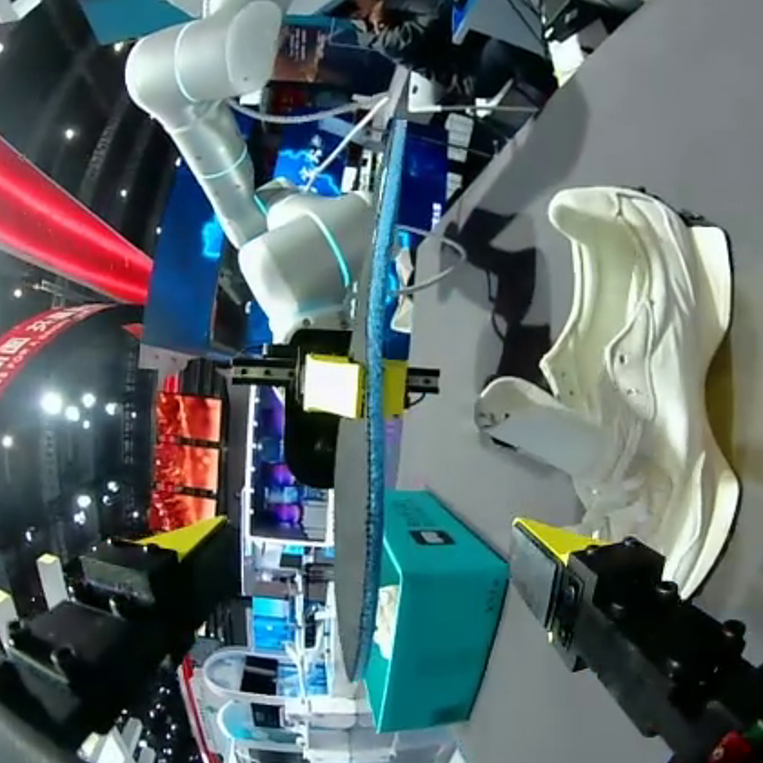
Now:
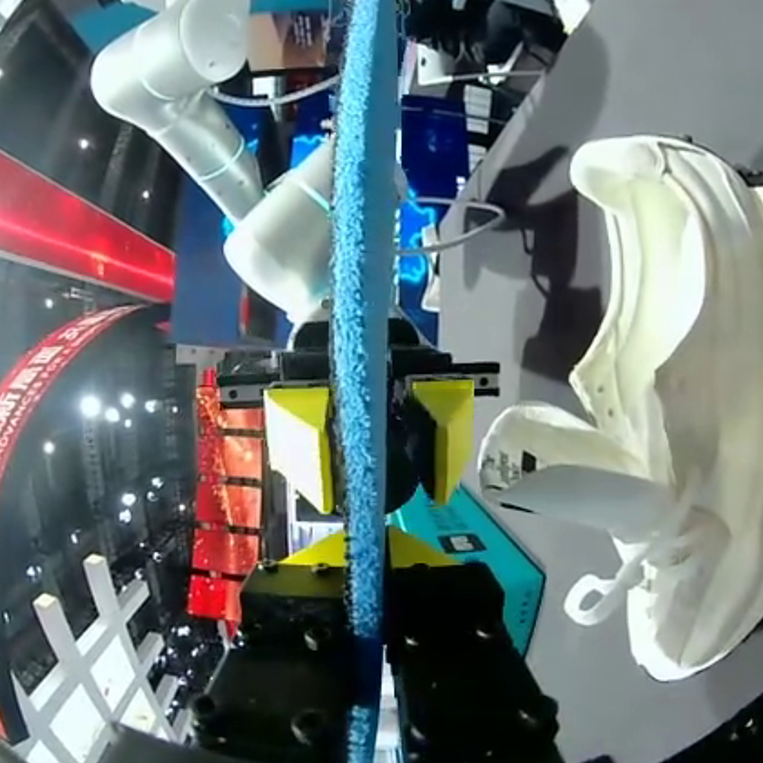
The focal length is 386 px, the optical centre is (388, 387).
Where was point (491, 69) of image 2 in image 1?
[478, 103]
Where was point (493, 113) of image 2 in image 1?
[472, 143]
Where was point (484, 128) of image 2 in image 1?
[462, 156]
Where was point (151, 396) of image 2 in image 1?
[112, 399]
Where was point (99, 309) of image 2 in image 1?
[67, 305]
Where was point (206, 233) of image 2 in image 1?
[188, 236]
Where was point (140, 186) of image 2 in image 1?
[119, 184]
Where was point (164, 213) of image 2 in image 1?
[140, 213]
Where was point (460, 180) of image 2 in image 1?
[436, 208]
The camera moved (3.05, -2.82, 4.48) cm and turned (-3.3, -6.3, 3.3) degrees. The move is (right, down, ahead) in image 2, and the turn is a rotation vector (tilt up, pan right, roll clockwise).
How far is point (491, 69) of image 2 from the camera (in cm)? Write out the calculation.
Same point in image 1: (478, 103)
Lens distortion: too large to triangulate
Depth by eye ≈ 117.4 cm
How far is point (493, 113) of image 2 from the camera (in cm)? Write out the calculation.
Same point in image 1: (472, 143)
Lens distortion: too large to triangulate
Depth by eye ≈ 216.9 cm
